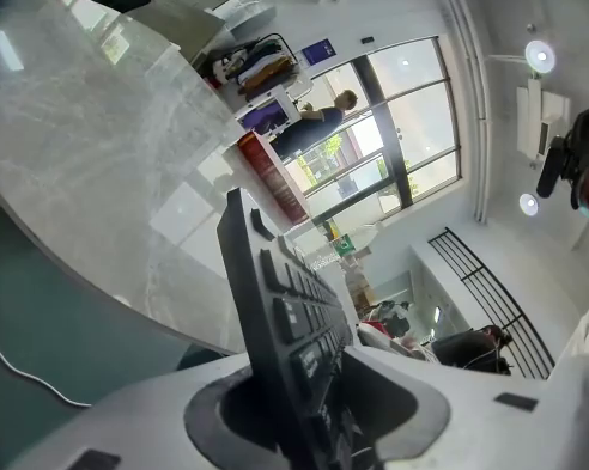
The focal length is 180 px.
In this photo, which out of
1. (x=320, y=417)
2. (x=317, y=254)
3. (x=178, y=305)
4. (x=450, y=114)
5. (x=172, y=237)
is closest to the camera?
(x=320, y=417)

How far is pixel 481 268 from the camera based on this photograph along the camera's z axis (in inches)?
113.20

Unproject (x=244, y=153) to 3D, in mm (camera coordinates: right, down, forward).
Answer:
(-127, -207, 443)

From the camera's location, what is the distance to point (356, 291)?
4043mm

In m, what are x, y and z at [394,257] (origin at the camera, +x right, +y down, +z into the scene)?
(2.569, 0.545, 4.196)

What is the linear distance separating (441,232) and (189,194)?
5.472 meters

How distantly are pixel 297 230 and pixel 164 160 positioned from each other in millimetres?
401

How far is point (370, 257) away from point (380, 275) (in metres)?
0.761

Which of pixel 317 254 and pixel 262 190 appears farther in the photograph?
pixel 317 254

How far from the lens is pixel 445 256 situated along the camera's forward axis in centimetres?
358.6

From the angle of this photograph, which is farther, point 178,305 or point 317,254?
point 317,254

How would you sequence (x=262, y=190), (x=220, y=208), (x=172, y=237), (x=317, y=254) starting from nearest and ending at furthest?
1. (x=172, y=237)
2. (x=220, y=208)
3. (x=262, y=190)
4. (x=317, y=254)

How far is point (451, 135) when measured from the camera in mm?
3016

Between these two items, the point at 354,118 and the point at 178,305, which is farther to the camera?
the point at 354,118

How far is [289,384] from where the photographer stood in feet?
0.180

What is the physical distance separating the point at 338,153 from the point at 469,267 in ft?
13.135

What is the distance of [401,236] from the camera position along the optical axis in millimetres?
3925

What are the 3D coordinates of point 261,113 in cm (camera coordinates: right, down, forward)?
(-45.9, -163.4, 222.7)

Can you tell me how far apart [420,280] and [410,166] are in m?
3.066

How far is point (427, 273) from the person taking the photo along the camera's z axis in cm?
367.7

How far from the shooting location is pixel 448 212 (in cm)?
366.4

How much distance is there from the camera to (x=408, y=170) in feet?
11.381
